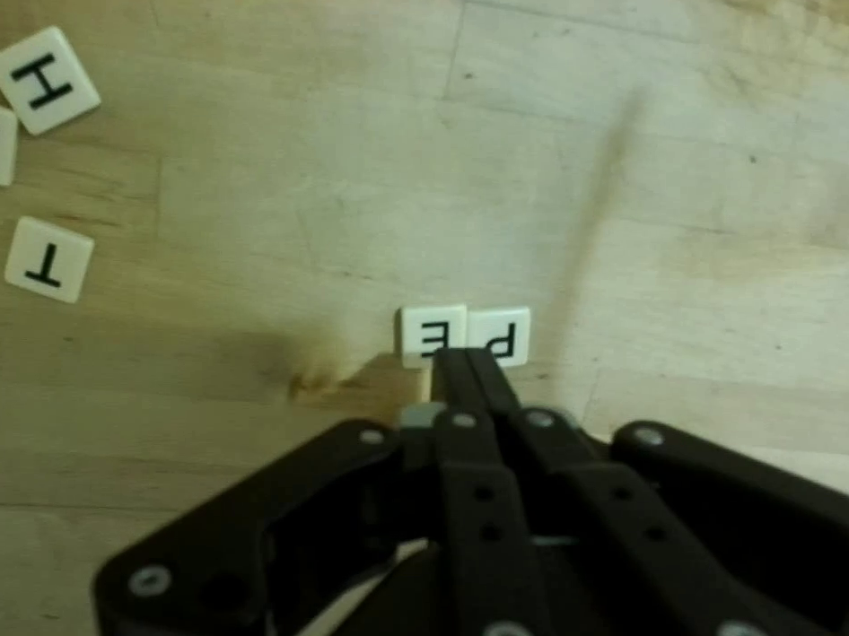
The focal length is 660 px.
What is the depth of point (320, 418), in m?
0.202
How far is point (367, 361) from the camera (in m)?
0.195
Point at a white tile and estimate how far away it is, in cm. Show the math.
Position in the image: (42, 79)
Edge pixels: (8, 101), (80, 62)
Size in pixels = sqrt((80 - 8)**2 + (101 - 62)**2) = 82 px
Actual size ~ 1.9 cm
Depth = focal length * actual size / size in pixels = 660 * 1.9 / 82 = 15.3 cm
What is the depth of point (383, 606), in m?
0.084
